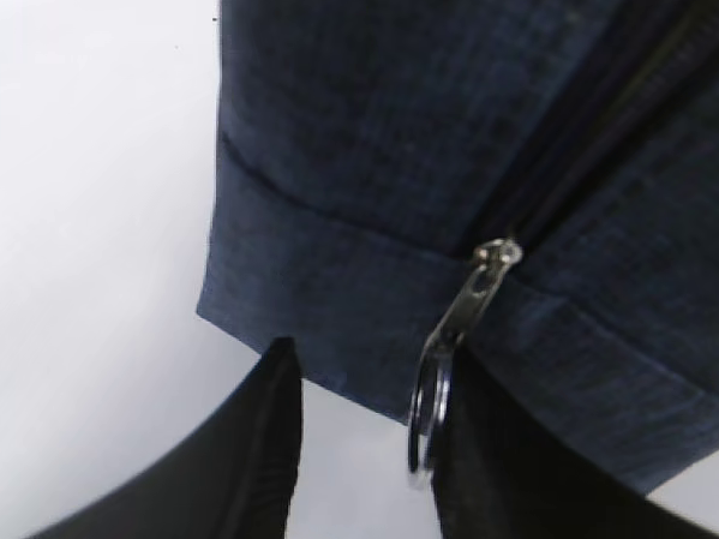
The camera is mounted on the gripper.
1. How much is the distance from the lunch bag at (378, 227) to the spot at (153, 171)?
About 143mm.
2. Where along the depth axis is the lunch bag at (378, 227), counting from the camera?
About 97mm.
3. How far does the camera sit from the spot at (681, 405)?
About 104mm.
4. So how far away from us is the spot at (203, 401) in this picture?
About 177mm.
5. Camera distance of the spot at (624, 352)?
About 100mm.
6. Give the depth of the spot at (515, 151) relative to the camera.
About 77mm.
